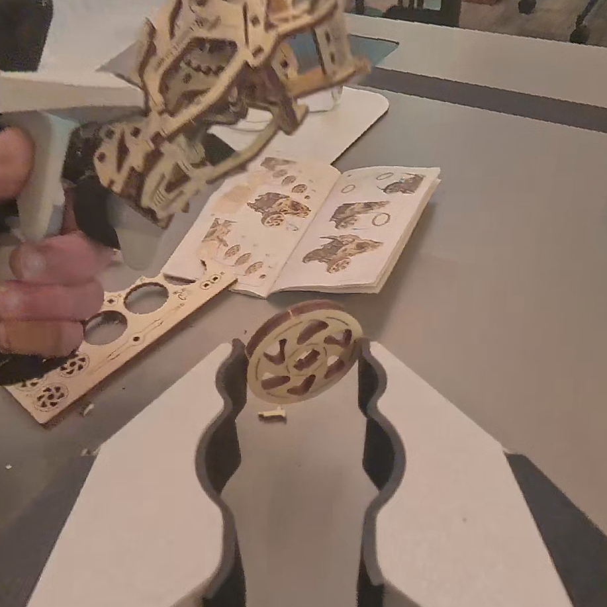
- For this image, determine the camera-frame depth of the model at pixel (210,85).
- ~21.5 centimeters.
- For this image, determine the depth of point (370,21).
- ~76.4 centimeters.
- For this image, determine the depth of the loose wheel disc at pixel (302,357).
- ~13.3 centimeters.
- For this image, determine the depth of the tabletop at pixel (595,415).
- ~29.4 centimeters.
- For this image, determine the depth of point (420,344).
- ~34.6 centimeters.
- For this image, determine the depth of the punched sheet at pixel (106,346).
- ~35.6 centimeters.
